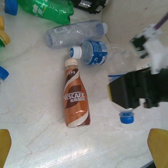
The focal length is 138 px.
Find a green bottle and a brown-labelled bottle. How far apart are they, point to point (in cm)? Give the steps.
Green bottle: pixel (46, 8), depth ≈ 31.0 cm
Brown-labelled bottle: pixel (77, 101), depth ≈ 30.1 cm
Difference across the image ≈ 22.1 cm
Depth difference = 31.0 − 30.1 = 0.9 cm
Total distance = √(difference across the image² + depth difference²) = √(22.1² + 0.9²) = 22.1 cm
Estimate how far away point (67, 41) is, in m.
0.329
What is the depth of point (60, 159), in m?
0.322
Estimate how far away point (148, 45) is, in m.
0.217
